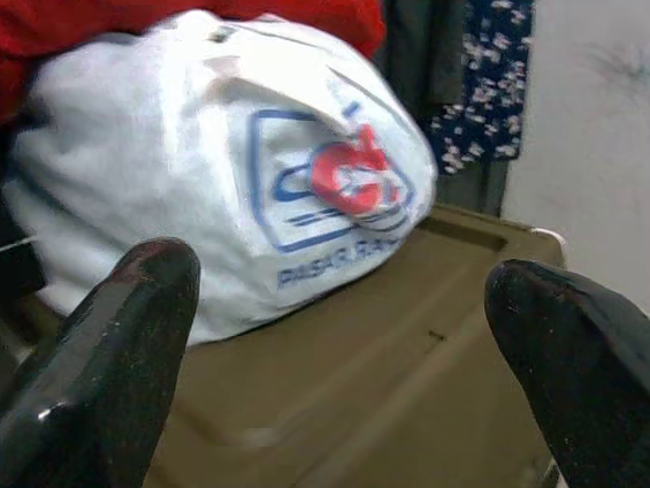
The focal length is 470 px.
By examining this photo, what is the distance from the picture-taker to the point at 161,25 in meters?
0.338

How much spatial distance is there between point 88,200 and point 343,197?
174 millimetres

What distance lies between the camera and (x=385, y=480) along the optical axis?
25.4 centimetres

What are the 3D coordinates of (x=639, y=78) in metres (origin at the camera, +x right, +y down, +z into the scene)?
(0.766, -0.403, 1.148)

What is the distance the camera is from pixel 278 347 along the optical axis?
0.324 m

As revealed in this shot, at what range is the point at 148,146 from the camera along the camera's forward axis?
29.1cm

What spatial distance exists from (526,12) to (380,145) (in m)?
0.938

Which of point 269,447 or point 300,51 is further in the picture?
point 300,51

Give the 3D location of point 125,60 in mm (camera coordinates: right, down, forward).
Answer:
(-135, -125, 315)

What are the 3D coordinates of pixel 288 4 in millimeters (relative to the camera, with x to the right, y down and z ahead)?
(-31, -203, 393)

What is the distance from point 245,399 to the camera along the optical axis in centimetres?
28.1

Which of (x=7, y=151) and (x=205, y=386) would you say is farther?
(x=7, y=151)

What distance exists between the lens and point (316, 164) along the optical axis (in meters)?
0.324

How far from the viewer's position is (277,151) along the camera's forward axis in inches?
12.15

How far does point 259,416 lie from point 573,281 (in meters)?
0.225

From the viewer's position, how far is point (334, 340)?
1.078ft

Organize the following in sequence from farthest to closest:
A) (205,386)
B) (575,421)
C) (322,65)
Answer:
(322,65), (205,386), (575,421)

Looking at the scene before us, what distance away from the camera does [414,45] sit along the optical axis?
0.863 meters

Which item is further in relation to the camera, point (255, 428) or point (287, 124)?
point (287, 124)

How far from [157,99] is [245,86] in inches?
2.25

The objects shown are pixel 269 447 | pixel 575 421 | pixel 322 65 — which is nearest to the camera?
pixel 575 421

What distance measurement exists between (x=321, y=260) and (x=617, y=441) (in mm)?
278

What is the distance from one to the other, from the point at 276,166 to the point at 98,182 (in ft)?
0.387
